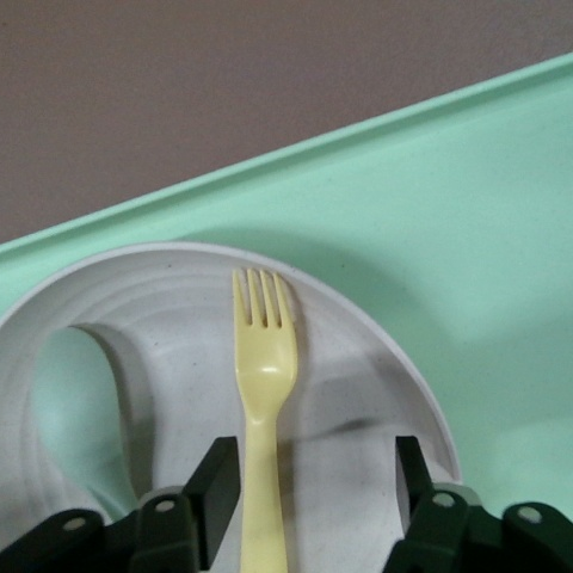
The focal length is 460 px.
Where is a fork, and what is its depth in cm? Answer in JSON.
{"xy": [265, 337], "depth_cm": 16.5}
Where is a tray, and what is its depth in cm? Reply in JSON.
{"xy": [525, 221], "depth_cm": 16.8}
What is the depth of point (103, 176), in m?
0.184
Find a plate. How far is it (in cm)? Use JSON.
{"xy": [154, 299], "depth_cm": 17.6}
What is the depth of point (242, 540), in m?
0.178
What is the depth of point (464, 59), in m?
0.164
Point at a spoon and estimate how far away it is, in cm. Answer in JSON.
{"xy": [74, 399], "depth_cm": 17.3}
